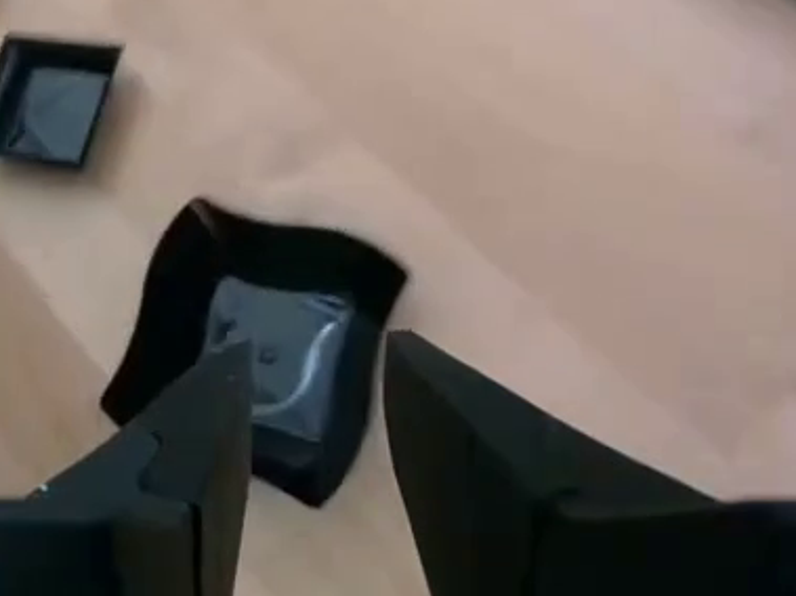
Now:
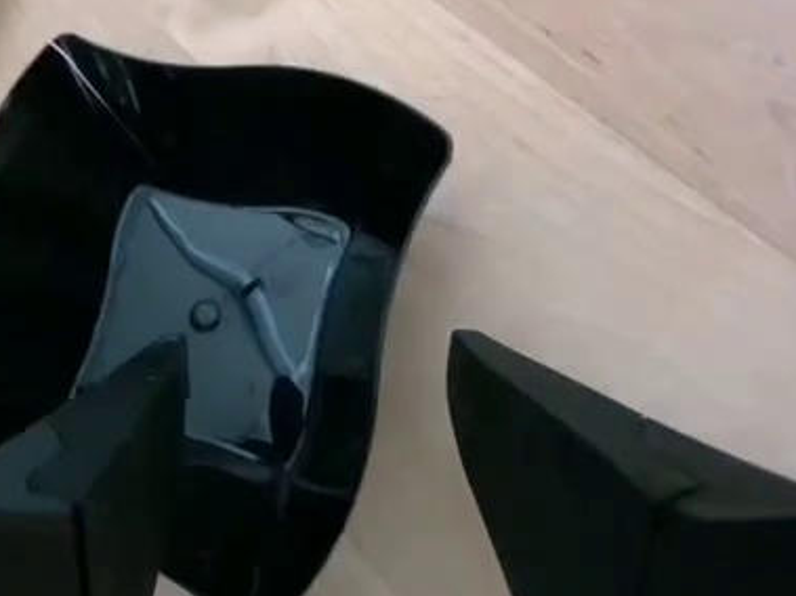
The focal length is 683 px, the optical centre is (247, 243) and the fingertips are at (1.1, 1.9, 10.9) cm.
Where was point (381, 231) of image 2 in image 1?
[370, 311]
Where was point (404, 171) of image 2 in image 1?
[384, 284]
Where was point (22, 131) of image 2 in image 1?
[175, 253]
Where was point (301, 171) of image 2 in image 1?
[324, 278]
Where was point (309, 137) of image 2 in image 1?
[335, 260]
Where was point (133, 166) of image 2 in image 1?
[224, 267]
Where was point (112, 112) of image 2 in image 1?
[220, 242]
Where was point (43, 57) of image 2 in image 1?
[183, 211]
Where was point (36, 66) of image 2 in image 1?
[180, 216]
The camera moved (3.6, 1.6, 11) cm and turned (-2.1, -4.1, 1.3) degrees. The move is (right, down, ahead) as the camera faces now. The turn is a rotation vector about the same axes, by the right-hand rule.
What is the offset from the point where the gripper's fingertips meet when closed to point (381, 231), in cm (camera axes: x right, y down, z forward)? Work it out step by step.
In image 1: (370, 311)
Lens distortion: small
Corrected for the turn = (370, 311) rotated by (2.1, 4.1, -1.3) degrees = (422, 283)
Parallax in y = 283 − 231 = 52 px
Pixels from centre = 283 − 243 = 40 px
Depth = (focal length × move down − pixels from centre × move ahead) / parallax = (683 × 1.6 − 40 × 11) / 52 = (1092.8 − 440) / 52 = 652.8 / 52 = 12.6 cm
Right of the camera = (x − centre x) × depth / focal length = (381 − 247) × 12.6 / 683 = 2.5 cm
Down from the camera = (y − centre y) × depth / focal length = (231 − 243) × 12.6 / 683 = -0.2 cm
Offset = (right, down, depth) − fingertips = (2.5, -0.2, 12.6) − (1.1, 1.9, 10.9) = (1.4, -2.1, 1.7) cm
Between the fingers? no
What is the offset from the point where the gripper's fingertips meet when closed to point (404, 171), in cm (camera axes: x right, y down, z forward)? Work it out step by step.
In image 1: (384, 284)
Lens distortion: small
Corrected for the turn = (384, 284) rotated by (2.1, 4.1, -1.3) degrees = (436, 256)
Parallax in y = 256 − 171 = 85 px
Pixels from centre = 256 − 243 = 13 px
Depth = (focal length × move down − pixels from centre × move ahead) / parallax = (683 × 1.6 − 13 × 11) / 85 = (1092.8 − 143) / 85 = 949.8 / 85 = 11.2 cm
Right of the camera = (x − centre x) × depth / focal length = (404 − 247) × 11.2 / 683 = 2.6 cm
Down from the camera = (y − centre y) × depth / focal length = (171 − 243) × 11.2 / 683 = -1.2 cm
Offset = (right, down, depth) − fingertips = (2.6, -1.2, 11.2) − (1.1, 1.9, 10.9) = (1.5, -3.1, 0.3) cm
Between the fingers? no
